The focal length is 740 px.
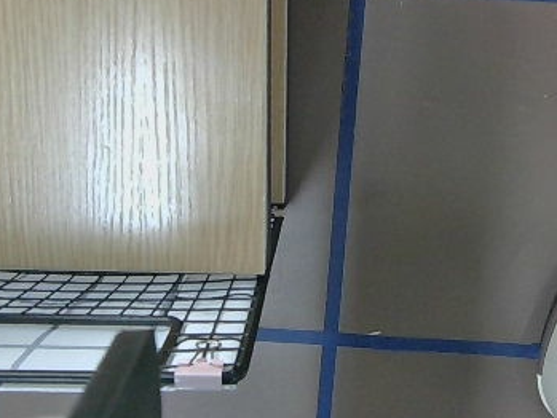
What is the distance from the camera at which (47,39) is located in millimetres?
399

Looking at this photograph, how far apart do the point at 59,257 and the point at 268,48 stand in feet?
0.546

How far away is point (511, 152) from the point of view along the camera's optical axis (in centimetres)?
47.5

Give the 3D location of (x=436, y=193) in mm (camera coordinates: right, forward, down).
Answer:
(104, 483, -10)

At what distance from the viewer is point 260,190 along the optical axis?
42.0 centimetres

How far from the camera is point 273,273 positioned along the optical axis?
495 mm

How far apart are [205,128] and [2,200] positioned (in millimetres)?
119

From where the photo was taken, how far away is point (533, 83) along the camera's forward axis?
46.6 cm

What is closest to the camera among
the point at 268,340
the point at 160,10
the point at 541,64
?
the point at 160,10

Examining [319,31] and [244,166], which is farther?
[319,31]

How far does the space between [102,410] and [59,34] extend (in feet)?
1.046

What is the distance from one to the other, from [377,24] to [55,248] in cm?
23.7

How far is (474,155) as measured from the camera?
477mm

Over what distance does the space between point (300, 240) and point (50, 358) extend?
19.0cm

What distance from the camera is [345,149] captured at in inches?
18.86

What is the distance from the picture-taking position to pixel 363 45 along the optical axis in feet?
1.530

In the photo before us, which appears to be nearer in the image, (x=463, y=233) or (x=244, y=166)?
(x=244, y=166)

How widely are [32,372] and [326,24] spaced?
10.51 inches

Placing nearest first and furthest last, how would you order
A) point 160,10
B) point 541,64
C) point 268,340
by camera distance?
point 160,10 < point 541,64 < point 268,340

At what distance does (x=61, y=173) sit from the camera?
1.356ft

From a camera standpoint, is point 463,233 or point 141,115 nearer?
point 141,115

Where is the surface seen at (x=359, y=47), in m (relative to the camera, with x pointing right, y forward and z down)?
(0.052, 0.467, -0.104)

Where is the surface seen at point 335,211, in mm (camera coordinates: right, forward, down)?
(38, 487, 2)
